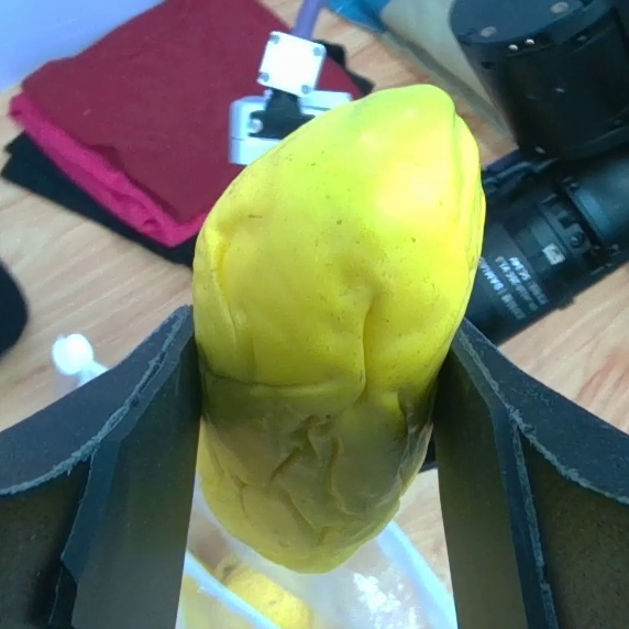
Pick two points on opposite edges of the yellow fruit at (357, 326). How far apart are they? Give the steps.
Physical span ≈ 4.6 cm
Opposite edges: (193, 281), (448, 352)
Span in the image = √((448 − 193)² + (352 − 281)²) = 265 px
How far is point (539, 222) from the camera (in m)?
0.250
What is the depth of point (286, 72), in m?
0.255
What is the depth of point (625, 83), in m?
0.214
